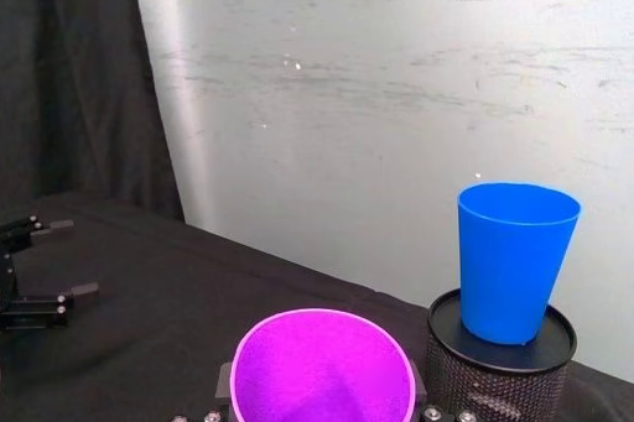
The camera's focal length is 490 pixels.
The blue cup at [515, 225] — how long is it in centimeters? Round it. It's 9 centimeters long.
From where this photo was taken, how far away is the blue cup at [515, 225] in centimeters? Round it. 24 centimeters, roughly.
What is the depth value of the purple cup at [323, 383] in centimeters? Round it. Its depth is about 17 centimeters.
